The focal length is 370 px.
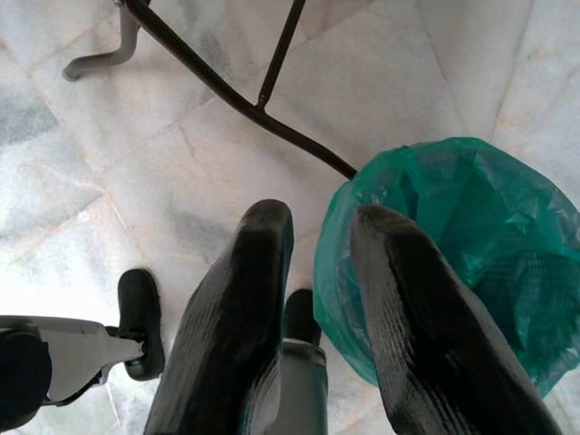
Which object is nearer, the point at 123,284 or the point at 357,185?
the point at 357,185

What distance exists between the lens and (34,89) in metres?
0.74

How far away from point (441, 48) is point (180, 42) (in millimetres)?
511

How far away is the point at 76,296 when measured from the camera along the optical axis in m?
0.67

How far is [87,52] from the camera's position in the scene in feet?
2.42

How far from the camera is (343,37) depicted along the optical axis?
71.0 cm

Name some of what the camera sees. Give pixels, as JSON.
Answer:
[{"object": "green bag", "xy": [452, 245]}]

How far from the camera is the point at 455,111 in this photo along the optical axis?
682mm

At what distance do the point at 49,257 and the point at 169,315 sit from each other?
0.844ft

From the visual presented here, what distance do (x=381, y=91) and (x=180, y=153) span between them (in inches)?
15.72

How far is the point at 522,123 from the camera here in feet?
2.23

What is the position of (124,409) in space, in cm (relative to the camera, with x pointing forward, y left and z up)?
(64.0, 29.4, -34.8)

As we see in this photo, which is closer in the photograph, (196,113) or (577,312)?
(577,312)

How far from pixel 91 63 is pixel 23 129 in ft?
0.79

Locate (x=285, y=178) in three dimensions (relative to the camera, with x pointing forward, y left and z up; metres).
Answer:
(0.673, 0.011, 0.063)

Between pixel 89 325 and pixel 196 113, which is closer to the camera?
pixel 89 325

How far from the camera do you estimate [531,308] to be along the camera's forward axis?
421 millimetres

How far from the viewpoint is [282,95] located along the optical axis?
27.38 inches
